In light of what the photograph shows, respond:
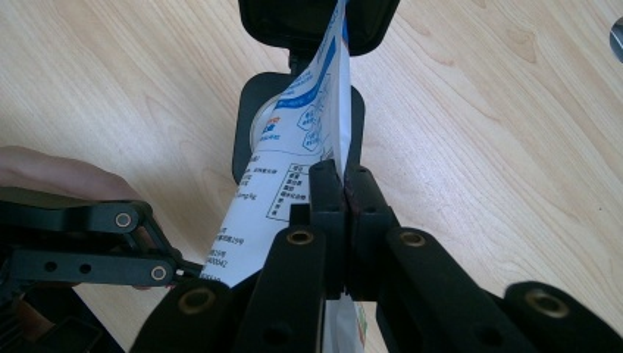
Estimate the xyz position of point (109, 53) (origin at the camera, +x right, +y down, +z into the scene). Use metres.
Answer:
(-0.165, -0.101, 0.260)

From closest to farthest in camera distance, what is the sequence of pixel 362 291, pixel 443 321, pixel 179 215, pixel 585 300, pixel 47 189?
pixel 443 321 < pixel 362 291 < pixel 47 189 < pixel 179 215 < pixel 585 300

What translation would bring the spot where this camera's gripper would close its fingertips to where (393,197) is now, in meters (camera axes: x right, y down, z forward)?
(0.061, 0.012, 0.159)

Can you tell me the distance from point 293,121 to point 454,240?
8.03 inches

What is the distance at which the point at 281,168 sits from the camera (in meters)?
0.121

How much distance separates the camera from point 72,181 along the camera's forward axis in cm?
15.6

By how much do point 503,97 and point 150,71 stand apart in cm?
30.3

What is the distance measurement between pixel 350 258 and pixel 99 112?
0.864ft

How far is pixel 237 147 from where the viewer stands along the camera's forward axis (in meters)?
0.182

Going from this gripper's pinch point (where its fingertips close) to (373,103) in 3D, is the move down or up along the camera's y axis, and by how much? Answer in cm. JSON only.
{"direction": "up", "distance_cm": 6.9}

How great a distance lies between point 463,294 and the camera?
0.182ft

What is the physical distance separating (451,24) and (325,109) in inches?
8.88

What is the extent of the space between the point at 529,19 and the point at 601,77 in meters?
0.084

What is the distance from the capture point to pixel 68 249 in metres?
0.112

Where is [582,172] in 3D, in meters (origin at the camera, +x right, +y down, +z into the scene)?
(0.243, -0.003, 0.283)

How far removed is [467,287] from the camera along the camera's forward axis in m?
0.057

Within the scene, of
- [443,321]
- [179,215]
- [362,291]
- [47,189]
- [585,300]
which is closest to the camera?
[443,321]

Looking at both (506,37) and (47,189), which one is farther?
(506,37)

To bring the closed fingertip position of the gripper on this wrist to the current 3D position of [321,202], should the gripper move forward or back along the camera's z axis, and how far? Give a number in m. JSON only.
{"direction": "back", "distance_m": 0.029}

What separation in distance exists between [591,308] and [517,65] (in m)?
0.223

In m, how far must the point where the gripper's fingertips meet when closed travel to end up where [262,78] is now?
0.103

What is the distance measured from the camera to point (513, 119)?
0.921 feet

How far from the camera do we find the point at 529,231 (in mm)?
278

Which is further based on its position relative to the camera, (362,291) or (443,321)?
(362,291)

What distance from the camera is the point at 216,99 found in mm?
264

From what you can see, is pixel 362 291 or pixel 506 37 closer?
pixel 362 291

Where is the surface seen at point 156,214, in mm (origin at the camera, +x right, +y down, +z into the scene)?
(-125, 30, 258)
